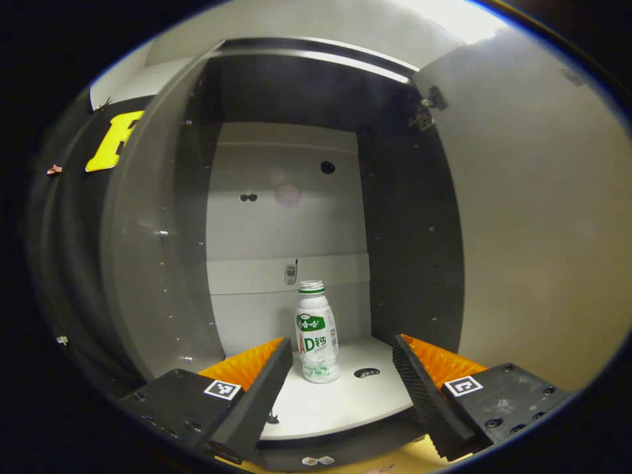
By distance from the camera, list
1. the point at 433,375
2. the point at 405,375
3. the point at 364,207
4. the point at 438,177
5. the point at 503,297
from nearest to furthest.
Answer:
the point at 433,375
the point at 405,375
the point at 503,297
the point at 438,177
the point at 364,207

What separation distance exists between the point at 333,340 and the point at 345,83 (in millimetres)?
476

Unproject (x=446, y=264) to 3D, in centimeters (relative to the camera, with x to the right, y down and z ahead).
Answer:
(17.3, 4.2, 24.0)

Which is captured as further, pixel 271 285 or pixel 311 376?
pixel 271 285

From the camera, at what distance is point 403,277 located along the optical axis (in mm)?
338

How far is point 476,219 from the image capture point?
18.8 centimetres

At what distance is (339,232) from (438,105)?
0.34 metres

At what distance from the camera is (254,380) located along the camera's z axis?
8.6 cm

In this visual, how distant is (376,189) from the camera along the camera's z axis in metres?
0.42

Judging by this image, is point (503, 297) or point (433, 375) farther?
point (503, 297)

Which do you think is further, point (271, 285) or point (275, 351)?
point (271, 285)

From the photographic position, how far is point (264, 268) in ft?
1.31

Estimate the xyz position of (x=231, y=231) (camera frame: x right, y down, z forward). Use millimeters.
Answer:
(-166, -13, 389)

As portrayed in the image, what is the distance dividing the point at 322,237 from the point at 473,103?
1.283ft

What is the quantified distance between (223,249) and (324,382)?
0.32m

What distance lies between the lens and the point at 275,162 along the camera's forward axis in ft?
1.43

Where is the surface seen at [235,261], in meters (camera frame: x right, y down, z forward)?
(-0.156, 0.051, 0.382)

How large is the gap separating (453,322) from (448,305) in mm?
30

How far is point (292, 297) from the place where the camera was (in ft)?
1.33

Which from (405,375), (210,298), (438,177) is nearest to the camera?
(405,375)

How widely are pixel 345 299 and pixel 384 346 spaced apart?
0.15 metres

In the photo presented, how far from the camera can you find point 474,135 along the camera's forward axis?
0.556ft

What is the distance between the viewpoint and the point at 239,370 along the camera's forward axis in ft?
0.31
